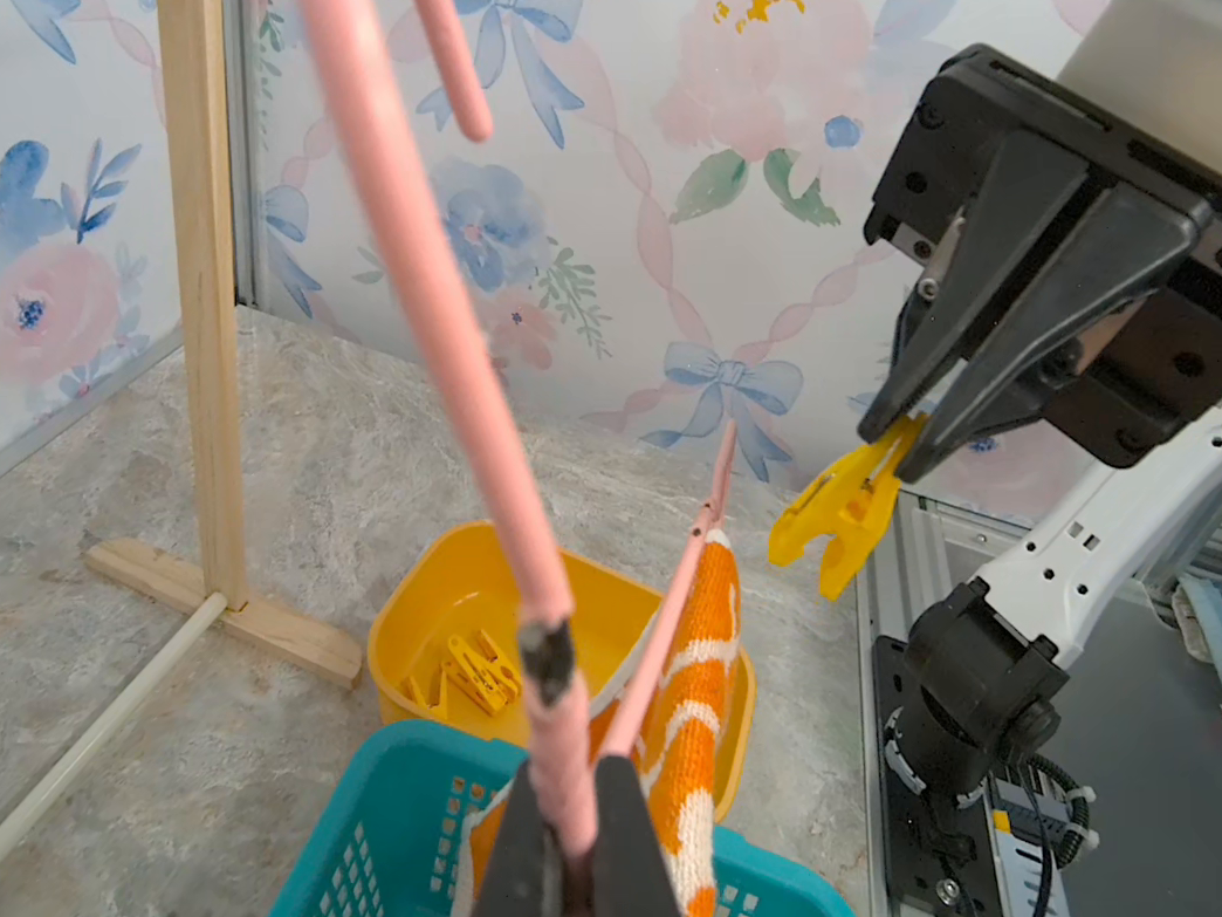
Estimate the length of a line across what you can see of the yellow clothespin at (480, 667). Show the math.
Real span ≈ 5.9 cm
Opposite edges: (454, 636), (510, 703)
Span in pixels = √((510 - 454)² + (703 - 636)²) = 87 px
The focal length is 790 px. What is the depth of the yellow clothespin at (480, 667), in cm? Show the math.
Distance = focal length × real span / span in pixels = 790 × 5.9 / 87 = 53.6 cm
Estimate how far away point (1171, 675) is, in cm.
68.2
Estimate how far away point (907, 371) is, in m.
0.171
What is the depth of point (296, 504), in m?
0.664
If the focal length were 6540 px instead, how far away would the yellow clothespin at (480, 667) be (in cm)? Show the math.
Distance = focal length × real span / span in pixels = 6540 × 5.9 / 87 = 443.5 cm
